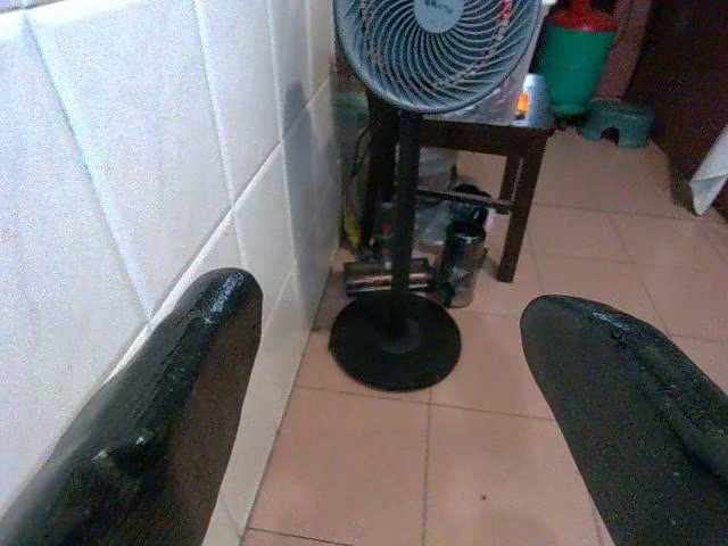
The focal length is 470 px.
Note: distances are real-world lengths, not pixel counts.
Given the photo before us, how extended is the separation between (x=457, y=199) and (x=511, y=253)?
0.611ft

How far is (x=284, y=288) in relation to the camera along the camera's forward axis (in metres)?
0.776

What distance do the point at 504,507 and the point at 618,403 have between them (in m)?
0.811

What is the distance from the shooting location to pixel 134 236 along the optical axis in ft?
1.149

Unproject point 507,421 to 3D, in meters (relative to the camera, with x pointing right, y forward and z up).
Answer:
(0.264, 0.876, -0.283)

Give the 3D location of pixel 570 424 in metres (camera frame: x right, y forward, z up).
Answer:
(0.038, 0.088, -0.029)

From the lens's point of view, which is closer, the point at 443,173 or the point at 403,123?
the point at 403,123

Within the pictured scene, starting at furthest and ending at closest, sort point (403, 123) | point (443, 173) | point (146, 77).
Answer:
point (443, 173)
point (403, 123)
point (146, 77)

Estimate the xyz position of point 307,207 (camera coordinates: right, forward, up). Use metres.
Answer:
(-0.112, 0.858, 0.119)

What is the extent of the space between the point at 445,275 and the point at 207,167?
683mm

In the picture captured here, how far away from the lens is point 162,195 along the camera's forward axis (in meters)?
0.380

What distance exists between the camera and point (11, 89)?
23.8cm

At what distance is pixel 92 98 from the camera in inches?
11.52

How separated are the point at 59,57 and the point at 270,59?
1.215 ft

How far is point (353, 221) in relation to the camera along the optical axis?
1.217m

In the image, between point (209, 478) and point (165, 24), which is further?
point (165, 24)

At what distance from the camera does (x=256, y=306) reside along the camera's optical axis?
100 mm

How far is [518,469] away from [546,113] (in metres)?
0.710

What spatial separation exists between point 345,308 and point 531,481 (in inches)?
19.72

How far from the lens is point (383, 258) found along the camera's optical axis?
1.126 meters

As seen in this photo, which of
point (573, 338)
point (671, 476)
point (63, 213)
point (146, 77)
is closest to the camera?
point (671, 476)

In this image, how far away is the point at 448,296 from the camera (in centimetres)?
106.6

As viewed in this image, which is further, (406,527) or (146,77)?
(406,527)
